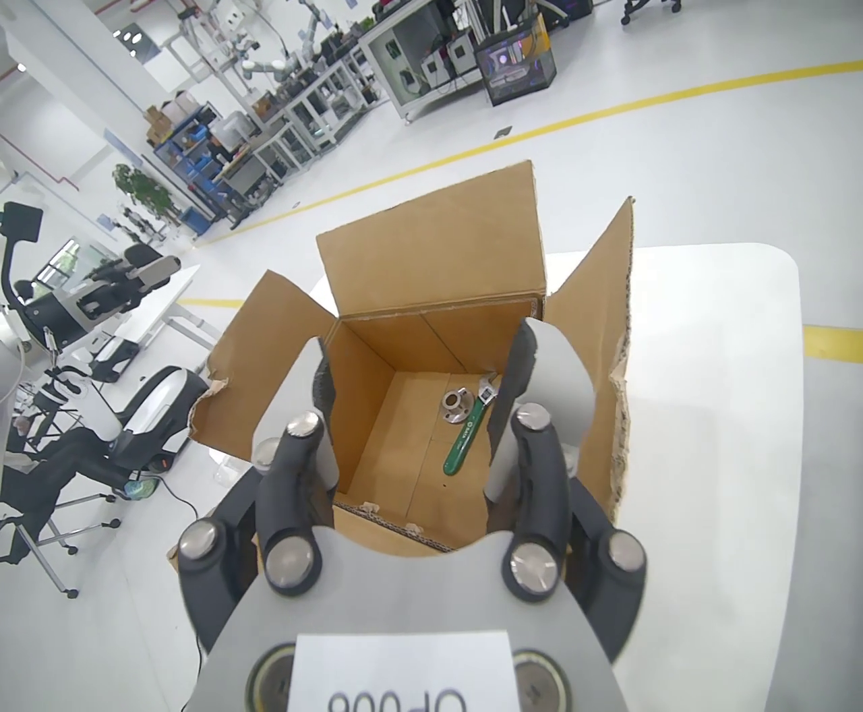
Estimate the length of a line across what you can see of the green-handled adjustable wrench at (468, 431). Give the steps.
Physical size ~ 15.3 cm
Edge pixels: (450, 475), (494, 372)
Size in pixels = sqrt((494 - 450)**2 + (475 - 372)**2) = 112 px
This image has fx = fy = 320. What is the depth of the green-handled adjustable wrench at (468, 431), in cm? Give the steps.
Distance from the camera = focal length * physical size / size in pixels = 320 * 15.3 / 112 = 43.7 cm
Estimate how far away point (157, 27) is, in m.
4.30
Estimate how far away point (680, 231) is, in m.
1.12
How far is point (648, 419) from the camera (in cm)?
34.2
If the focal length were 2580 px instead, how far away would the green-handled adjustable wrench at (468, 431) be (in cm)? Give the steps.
Distance from the camera = focal length * physical size / size in pixels = 2580 * 15.3 / 112 = 352.4 cm
